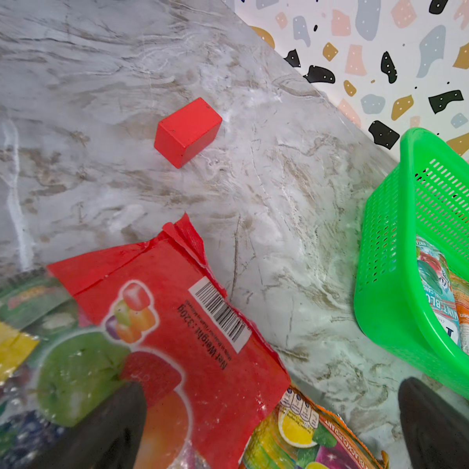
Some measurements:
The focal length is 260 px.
Say the move that gets the fingers lined up with the red block located at (188, 131).
Answer: Left by 0.070 m and up by 0.067 m.
After a 0.1 m push forward along its pointing axis, is the end effector still shy of the red block located at (188, 131)? True or false?
Answer: True.
Horizontal alignment with the basket located at (433, 199) requires moving which way, left or right?
Answer: Right.
how far ahead along the gripper direction is the basket located at (433, 199)
Answer: Approximately 0.279 m.
